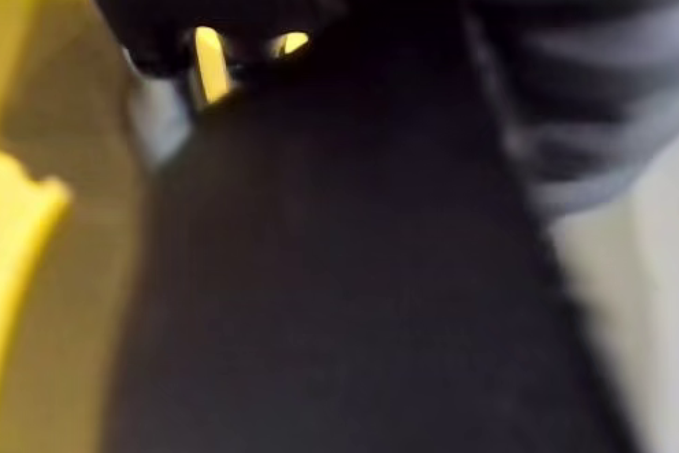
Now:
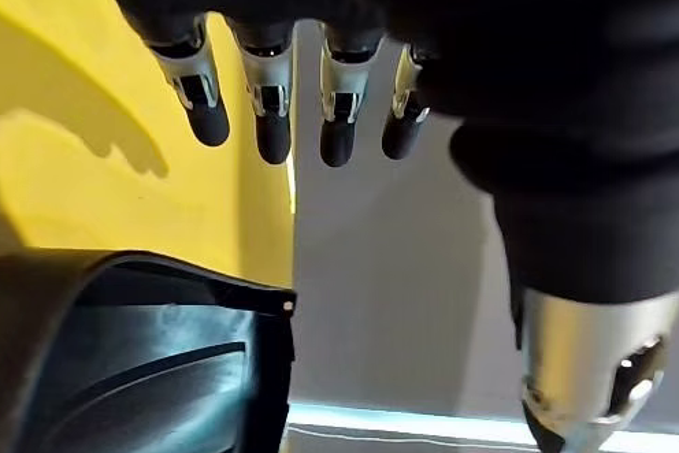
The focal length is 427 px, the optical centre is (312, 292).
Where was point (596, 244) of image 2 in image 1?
on the gripper
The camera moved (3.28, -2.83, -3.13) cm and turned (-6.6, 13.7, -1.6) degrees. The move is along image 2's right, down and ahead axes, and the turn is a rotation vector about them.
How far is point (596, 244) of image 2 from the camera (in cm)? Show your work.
In image 1: it moves with the camera, so can't triangulate
Estimated depth ~ 6.2 cm
